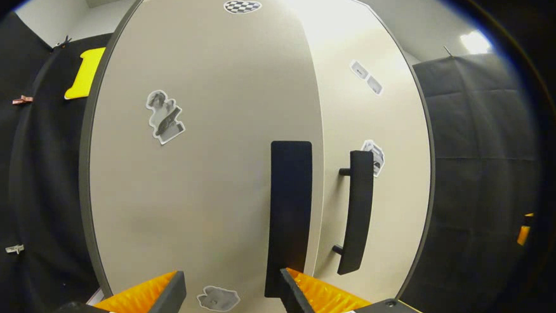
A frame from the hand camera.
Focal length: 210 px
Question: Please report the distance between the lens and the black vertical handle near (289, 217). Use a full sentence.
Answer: Looking through the camera, the black vertical handle near (289, 217) is about 5.6 inches away.

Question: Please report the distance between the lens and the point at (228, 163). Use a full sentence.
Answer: Looking through the camera, the point at (228, 163) is about 7.2 inches away.

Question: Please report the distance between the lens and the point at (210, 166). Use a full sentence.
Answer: Looking through the camera, the point at (210, 166) is about 7.1 inches away.

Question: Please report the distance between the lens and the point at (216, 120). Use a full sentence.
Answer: Looking through the camera, the point at (216, 120) is about 7.3 inches away.

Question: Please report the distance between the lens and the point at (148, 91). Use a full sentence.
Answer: Looking through the camera, the point at (148, 91) is about 6.9 inches away.

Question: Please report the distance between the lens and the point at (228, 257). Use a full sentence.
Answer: Looking through the camera, the point at (228, 257) is about 6.9 inches away.

